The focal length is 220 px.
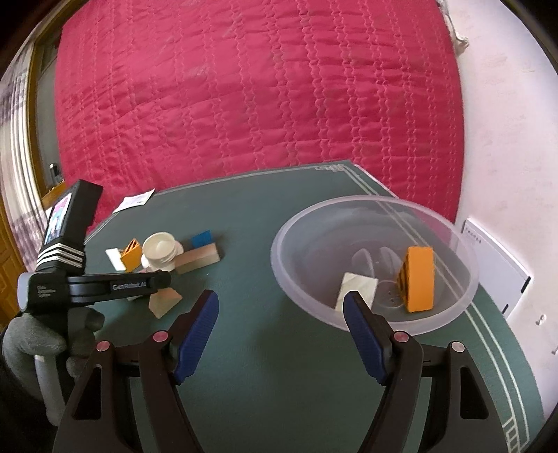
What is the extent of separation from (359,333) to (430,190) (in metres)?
0.773

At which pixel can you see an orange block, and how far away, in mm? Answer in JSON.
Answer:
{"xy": [418, 279], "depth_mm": 163}

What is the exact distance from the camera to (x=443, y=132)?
1.720 ft

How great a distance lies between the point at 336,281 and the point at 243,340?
0.360 ft

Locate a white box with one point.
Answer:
[495,265]

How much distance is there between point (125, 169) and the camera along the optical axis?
0.604 m

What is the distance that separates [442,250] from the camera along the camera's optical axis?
0.709ft

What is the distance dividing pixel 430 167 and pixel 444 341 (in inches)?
26.99

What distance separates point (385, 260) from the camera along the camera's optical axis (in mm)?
222

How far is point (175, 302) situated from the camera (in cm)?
21.1

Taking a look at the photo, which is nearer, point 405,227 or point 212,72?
point 405,227

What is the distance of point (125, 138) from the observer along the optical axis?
553 millimetres

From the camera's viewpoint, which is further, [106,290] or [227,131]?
[227,131]

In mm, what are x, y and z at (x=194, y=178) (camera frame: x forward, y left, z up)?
(633, 274, 183)

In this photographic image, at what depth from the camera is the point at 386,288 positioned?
19.1cm

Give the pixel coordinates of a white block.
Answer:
(357, 288)

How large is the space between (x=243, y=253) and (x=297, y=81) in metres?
0.516

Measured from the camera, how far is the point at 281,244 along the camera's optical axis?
226 mm

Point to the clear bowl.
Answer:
(453, 244)

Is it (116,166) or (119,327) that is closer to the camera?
(119,327)

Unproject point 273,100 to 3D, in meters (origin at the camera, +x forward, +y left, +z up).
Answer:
(0.524, 0.018, 0.383)
